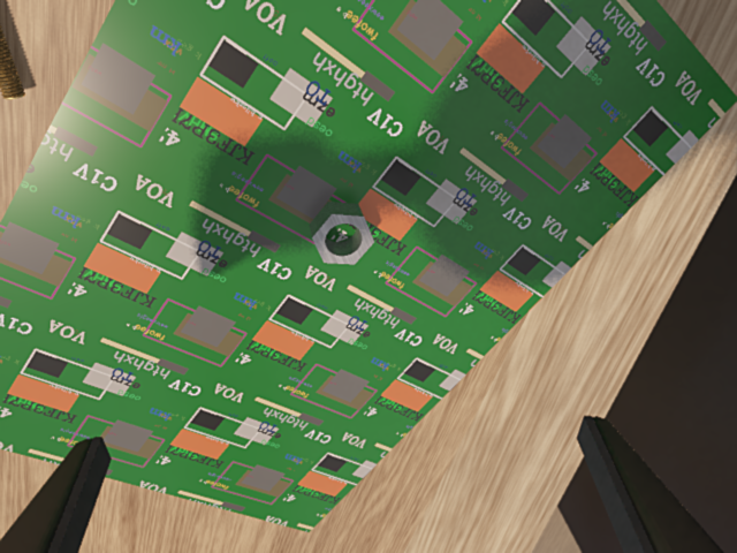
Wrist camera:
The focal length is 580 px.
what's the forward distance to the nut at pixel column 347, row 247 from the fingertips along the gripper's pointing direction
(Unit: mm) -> 60
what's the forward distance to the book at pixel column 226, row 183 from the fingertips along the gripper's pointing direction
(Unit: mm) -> 61
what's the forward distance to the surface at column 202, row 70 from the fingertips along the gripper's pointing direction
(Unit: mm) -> 62
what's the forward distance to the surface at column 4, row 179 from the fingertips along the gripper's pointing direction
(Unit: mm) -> 80
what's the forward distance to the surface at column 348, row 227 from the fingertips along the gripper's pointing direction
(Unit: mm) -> 65
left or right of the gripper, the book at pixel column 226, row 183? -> left
